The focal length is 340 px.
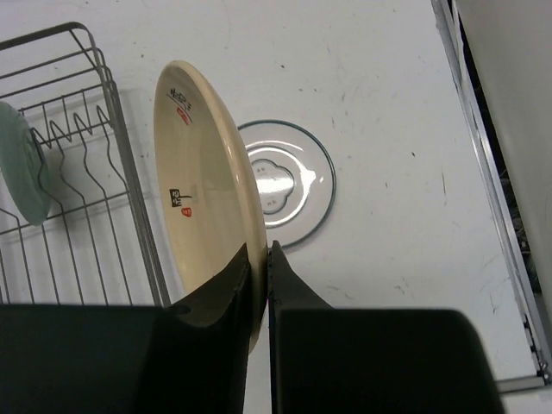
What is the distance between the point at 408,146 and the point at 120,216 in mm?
415

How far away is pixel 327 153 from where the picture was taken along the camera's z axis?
473 millimetres

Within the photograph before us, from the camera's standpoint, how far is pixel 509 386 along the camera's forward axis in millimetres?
413

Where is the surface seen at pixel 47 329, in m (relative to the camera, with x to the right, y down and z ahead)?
(-0.022, 0.011, 0.033)

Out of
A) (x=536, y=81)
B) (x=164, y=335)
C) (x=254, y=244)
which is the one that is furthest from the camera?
(x=536, y=81)

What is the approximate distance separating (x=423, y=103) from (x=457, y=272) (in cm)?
24.1

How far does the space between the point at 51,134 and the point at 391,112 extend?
50.0 centimetres

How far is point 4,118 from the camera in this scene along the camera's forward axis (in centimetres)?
35.3

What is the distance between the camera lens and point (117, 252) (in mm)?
456

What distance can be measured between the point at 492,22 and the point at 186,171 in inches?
20.58

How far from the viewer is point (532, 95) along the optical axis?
0.435 metres

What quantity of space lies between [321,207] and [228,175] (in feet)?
0.923

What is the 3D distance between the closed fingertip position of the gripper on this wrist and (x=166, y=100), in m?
0.114

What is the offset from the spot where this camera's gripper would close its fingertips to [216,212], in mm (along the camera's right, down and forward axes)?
(-31, -16, 58)

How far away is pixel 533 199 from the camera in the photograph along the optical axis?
18.10 inches

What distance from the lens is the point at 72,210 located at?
18.40 inches

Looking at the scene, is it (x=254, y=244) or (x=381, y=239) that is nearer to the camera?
(x=254, y=244)

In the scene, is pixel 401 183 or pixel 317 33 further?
pixel 317 33

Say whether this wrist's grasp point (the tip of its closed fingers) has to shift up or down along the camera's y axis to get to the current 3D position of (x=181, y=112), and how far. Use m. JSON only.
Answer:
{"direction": "up", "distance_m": 0.075}

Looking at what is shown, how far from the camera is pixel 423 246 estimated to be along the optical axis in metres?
0.446

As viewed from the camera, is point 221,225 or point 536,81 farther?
point 536,81

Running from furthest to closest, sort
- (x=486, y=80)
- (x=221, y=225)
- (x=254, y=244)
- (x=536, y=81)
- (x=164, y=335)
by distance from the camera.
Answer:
(x=486, y=80), (x=536, y=81), (x=221, y=225), (x=254, y=244), (x=164, y=335)

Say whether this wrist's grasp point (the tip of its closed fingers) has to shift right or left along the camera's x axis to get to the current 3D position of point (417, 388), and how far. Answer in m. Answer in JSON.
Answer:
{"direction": "right", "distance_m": 0.019}

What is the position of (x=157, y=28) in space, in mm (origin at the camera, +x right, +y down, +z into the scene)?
(-186, -287, 523)

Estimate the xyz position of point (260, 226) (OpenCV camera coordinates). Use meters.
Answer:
(-0.006, 0.005, 0.129)

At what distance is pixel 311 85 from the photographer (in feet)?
1.624

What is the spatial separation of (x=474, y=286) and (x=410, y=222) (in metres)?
0.115
